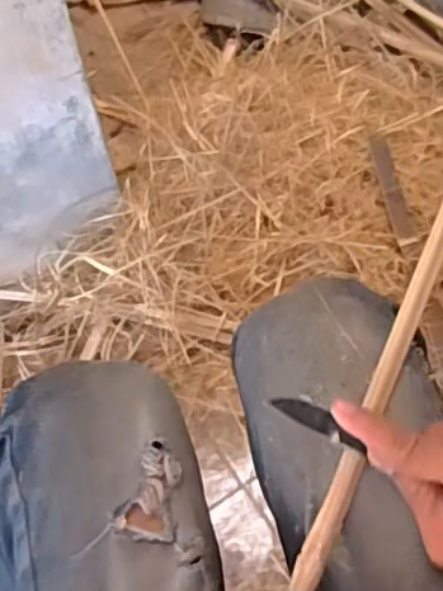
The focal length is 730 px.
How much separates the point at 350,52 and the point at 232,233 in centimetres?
37.5

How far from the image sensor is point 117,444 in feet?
1.48

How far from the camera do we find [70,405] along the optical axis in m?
0.46

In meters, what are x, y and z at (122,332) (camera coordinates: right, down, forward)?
(-0.126, 0.048, 0.953)

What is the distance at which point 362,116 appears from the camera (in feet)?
3.48

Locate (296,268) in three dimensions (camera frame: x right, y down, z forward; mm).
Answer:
(105, -38, 1011)

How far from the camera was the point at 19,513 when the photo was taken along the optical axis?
0.46 meters

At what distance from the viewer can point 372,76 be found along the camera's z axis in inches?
43.15

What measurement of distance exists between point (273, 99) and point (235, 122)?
68 millimetres

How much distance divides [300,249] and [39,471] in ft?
2.05

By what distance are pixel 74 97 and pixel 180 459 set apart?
0.49 metres

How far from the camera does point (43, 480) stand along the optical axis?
17.85 inches

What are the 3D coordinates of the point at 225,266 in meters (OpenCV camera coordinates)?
(0.006, -0.039, 0.996)

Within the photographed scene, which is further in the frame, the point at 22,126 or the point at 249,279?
the point at 249,279

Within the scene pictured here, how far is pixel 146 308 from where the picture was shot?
38.14 inches

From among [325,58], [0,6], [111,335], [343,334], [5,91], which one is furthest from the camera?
[325,58]

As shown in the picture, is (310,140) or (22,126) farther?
(310,140)

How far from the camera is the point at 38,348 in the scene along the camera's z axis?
3.151ft

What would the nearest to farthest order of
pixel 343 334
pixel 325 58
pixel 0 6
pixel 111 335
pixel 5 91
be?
pixel 343 334
pixel 0 6
pixel 5 91
pixel 111 335
pixel 325 58

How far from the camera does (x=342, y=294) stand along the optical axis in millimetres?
470

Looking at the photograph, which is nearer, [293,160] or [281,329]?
[281,329]

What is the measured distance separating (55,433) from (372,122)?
76.1 centimetres

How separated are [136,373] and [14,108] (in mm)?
410
